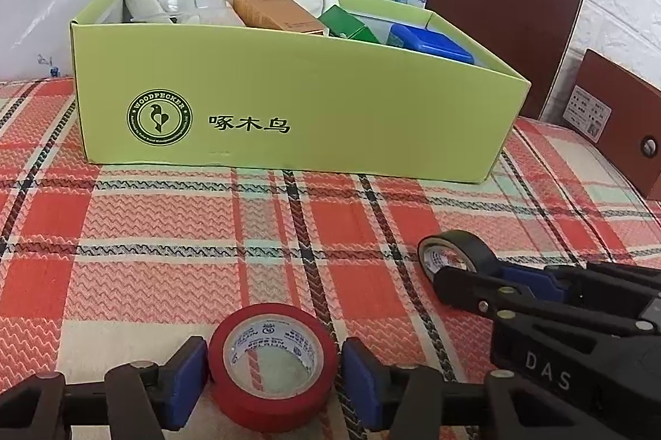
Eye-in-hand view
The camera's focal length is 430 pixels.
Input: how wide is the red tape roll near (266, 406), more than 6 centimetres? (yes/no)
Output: No.
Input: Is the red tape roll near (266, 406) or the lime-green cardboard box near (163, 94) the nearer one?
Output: The red tape roll.
